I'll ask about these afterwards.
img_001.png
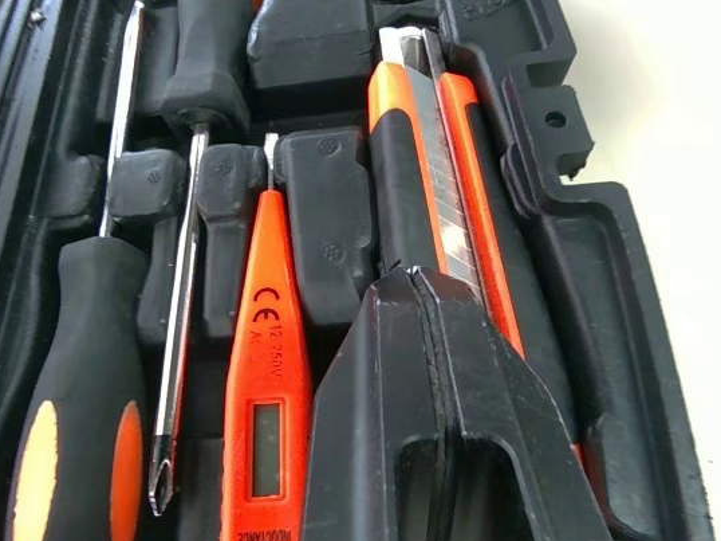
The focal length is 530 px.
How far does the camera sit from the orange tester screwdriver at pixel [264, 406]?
Around 10.7 centimetres.
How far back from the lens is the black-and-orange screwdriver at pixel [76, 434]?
Around 10.6 centimetres.
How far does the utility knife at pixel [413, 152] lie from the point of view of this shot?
Around 12.3 centimetres.
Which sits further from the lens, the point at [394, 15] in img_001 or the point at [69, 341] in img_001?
The point at [394, 15] in img_001.
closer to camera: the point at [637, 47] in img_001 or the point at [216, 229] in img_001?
The point at [216, 229] in img_001.
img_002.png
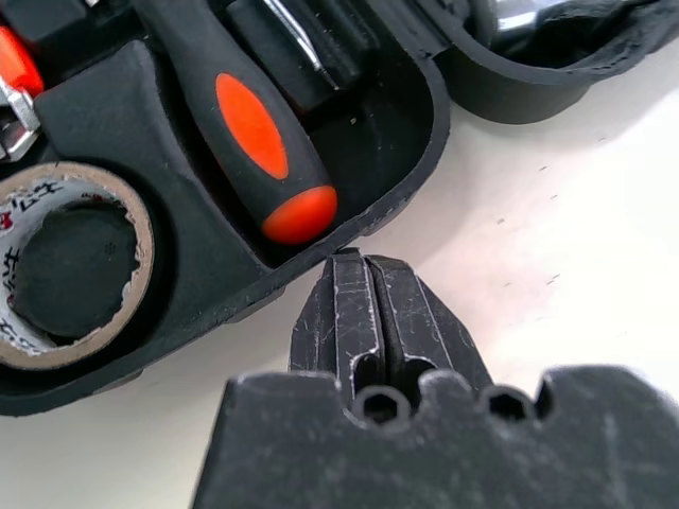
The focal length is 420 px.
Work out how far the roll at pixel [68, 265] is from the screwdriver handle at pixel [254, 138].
Around 6.7 centimetres.
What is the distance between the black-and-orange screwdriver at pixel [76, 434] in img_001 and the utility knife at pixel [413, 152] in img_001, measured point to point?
Around 9.3 centimetres.
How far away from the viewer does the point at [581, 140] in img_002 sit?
Around 13.4 centimetres.
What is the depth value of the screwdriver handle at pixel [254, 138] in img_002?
Around 11.0 centimetres.
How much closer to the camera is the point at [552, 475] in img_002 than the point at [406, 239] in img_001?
7.1 centimetres.
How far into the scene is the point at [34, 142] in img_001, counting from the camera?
Around 13.7 centimetres.
